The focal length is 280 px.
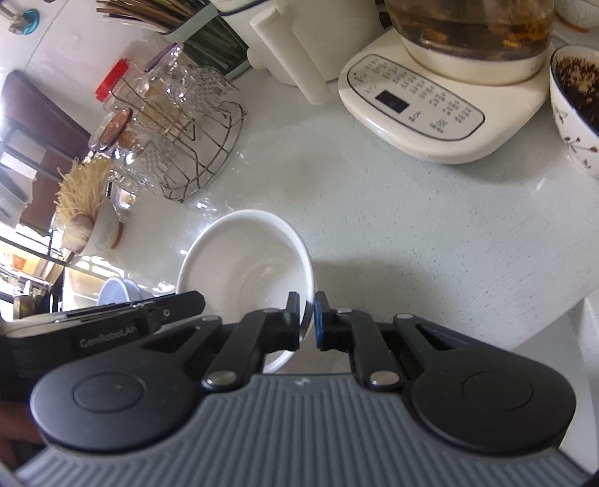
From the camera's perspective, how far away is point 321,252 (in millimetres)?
229

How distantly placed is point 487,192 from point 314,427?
0.677 ft

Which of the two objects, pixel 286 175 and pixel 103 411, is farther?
pixel 286 175

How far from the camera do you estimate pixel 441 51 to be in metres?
0.16

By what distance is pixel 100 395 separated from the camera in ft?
0.13

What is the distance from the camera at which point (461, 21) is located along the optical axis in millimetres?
131

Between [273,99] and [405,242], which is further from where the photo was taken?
[273,99]

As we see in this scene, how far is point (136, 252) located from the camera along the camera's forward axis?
372 mm

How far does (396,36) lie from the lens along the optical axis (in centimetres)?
23.3

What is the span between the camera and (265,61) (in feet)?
1.00

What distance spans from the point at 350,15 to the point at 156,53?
0.35 metres

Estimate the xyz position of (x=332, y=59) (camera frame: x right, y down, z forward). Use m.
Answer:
(0.032, -0.186, 0.261)

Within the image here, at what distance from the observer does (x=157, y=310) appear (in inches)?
6.06

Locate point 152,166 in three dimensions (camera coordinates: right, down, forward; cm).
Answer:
(-17.6, -7.5, 28.4)

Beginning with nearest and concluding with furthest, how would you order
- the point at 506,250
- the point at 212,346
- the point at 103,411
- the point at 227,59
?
the point at 103,411
the point at 212,346
the point at 506,250
the point at 227,59

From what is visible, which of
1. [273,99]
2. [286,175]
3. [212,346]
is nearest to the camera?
[212,346]

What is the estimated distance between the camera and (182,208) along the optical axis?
347 mm

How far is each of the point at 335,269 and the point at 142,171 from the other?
0.25 m

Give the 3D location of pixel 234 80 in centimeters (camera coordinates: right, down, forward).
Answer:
(-11.7, -25.2, 41.2)

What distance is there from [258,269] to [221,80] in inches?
9.49

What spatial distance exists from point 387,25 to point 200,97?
9.87 inches

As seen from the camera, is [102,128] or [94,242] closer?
[102,128]

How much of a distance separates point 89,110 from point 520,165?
2.378 ft
